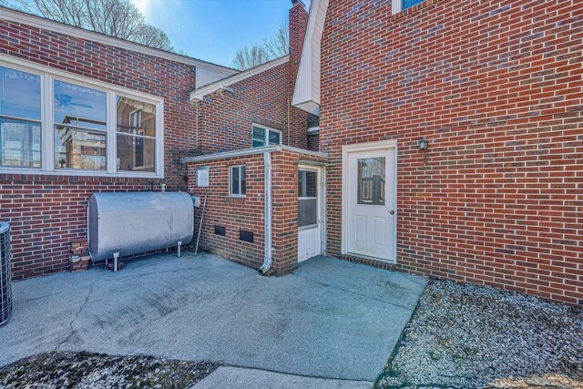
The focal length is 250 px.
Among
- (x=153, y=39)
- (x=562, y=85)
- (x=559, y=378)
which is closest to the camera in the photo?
(x=559, y=378)

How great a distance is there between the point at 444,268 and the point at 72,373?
4921 millimetres

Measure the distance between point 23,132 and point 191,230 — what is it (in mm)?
3231

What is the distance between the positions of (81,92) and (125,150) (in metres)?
1.25

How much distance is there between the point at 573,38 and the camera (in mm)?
3338

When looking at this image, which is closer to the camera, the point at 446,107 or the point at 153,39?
the point at 446,107

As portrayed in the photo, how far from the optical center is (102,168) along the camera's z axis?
511 centimetres

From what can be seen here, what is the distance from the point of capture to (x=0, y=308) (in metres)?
2.81

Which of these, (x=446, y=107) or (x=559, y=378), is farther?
(x=446, y=107)

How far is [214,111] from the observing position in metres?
6.69

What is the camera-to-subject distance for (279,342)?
8.63ft

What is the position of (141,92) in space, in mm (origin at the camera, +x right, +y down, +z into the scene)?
(-3277, -2231, 5535)

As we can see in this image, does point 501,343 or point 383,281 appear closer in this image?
point 501,343

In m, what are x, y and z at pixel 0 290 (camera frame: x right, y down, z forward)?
(-3.22, 1.06, 2.80)

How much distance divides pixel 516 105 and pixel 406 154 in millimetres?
1588

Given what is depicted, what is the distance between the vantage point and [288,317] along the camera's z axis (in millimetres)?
3104

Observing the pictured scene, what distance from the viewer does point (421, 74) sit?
446cm

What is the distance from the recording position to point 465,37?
407cm

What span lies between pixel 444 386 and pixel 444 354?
0.44m

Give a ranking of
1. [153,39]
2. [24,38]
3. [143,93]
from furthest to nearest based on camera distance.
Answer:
[153,39], [143,93], [24,38]

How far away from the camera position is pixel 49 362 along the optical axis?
7.58 ft

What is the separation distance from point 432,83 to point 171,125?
555 centimetres

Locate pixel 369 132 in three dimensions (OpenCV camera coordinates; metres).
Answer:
(1.56, -1.24, 5.06)
